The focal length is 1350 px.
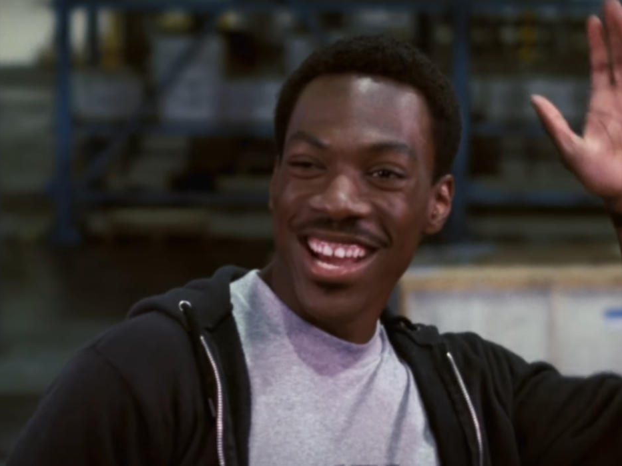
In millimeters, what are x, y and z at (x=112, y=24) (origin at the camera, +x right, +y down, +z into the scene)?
(-2589, -2725, 17650)

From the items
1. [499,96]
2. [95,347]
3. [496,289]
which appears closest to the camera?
[95,347]

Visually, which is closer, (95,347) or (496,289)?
(95,347)

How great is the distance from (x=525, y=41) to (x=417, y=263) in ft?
19.9

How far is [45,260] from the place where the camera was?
10.8m

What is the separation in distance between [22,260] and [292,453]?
9122 mm

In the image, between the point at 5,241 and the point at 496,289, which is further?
the point at 5,241

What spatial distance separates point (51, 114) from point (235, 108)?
9.02 meters

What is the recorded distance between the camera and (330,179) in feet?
6.77

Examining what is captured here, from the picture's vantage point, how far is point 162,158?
12.1m

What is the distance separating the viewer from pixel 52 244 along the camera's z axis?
11296 millimetres

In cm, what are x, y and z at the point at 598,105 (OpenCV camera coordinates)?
(44, -20, 206)

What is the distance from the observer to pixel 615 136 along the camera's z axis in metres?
2.03

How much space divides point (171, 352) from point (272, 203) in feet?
1.09

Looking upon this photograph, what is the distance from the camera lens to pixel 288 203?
2.09 metres

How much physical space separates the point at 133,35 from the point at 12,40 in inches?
465

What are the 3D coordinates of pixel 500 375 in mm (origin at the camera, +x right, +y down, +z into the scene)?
(323, 242, 2291)

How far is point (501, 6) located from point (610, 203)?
323 inches

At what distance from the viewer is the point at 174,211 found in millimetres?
11863

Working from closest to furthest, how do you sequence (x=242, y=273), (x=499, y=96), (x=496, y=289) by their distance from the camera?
(x=242, y=273) < (x=496, y=289) < (x=499, y=96)

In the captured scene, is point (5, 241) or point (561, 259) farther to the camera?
point (5, 241)

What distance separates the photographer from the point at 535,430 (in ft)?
7.44

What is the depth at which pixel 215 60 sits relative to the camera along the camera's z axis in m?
10.8
